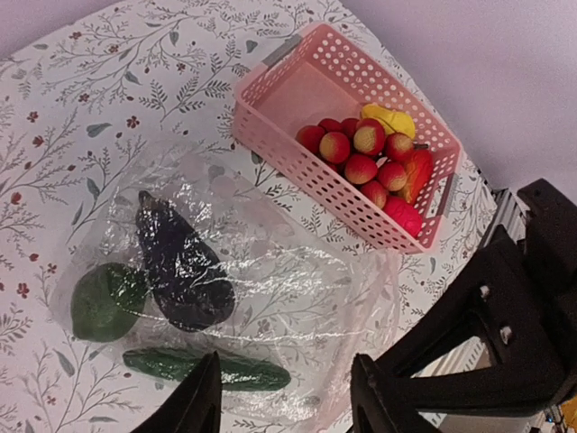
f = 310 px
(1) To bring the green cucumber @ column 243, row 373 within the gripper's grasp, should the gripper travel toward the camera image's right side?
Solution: no
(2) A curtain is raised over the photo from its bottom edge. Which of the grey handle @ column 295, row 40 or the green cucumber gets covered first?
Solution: the green cucumber
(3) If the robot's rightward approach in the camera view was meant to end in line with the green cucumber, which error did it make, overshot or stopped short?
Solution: overshot
